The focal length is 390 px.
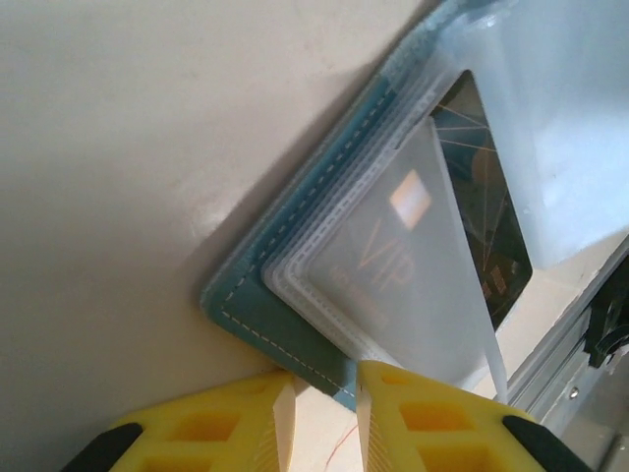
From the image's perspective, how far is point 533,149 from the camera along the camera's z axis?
107 millimetres

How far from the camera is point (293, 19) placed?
0.063 m

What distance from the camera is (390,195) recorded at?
83mm

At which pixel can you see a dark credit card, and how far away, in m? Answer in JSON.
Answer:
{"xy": [491, 226], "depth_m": 0.108}

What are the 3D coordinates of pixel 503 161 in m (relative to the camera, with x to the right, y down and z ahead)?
(0.050, -0.020, 0.102)

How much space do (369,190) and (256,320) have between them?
0.110 feet

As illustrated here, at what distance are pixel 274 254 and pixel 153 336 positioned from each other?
0.96 inches

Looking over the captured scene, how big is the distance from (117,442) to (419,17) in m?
0.095

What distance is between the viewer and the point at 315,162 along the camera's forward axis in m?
0.071

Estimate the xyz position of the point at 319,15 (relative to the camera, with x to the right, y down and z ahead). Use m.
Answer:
(0.001, -0.038, 0.066)

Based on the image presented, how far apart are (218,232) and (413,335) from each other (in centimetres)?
6.3

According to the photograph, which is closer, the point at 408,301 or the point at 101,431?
the point at 101,431

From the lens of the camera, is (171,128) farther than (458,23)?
No

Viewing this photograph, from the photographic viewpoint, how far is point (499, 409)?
6.5cm

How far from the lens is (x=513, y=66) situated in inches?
3.60

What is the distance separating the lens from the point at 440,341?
0.113 metres

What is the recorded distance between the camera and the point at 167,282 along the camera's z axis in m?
0.062

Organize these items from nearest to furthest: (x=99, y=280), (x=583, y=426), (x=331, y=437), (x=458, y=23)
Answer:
(x=99, y=280) < (x=458, y=23) < (x=331, y=437) < (x=583, y=426)
